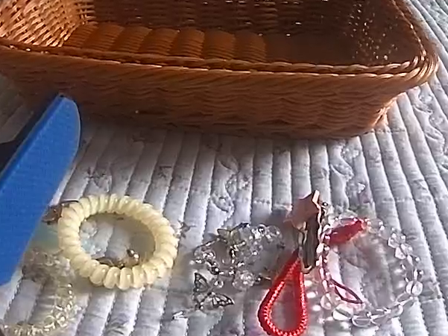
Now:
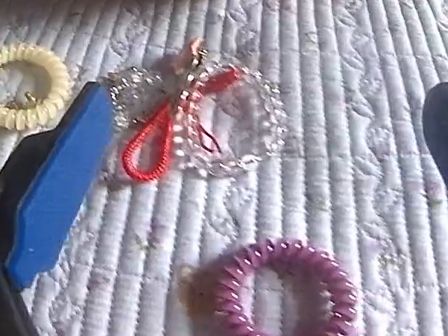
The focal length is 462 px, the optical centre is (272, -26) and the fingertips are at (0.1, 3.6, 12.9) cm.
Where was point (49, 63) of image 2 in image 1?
[148, 218]
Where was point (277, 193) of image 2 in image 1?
[424, 334]
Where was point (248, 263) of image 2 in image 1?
out of view
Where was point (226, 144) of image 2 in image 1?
[362, 295]
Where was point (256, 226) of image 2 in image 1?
out of view
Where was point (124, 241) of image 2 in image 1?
out of view
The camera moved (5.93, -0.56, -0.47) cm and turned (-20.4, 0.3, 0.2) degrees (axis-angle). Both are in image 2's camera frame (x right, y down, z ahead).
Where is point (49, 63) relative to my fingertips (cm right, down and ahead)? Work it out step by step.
In image 1: (148, 218)
Lens distortion: too large to triangulate
Depth: about 22.0 cm
Right of the camera: about -11.8 cm
Down from the camera: about 4.7 cm
Offset = (right, down, depth) - fingertips = (-11.8, 4.7, 22.0) - (0.1, 3.6, 12.9) = (-11.9, 1.1, 9.1) cm
Between the fingers? no
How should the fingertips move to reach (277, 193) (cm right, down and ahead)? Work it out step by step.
In image 1: (424, 334)
Lens distortion: too large to triangulate
Depth: about 18.3 cm
Right of the camera: about 0.2 cm
Down from the camera: about 9.5 cm
Offset = (right, down, depth) - fingertips = (0.2, 9.5, 18.3) - (0.1, 3.6, 12.9) = (0.1, 5.9, 5.4) cm
Between the fingers? no
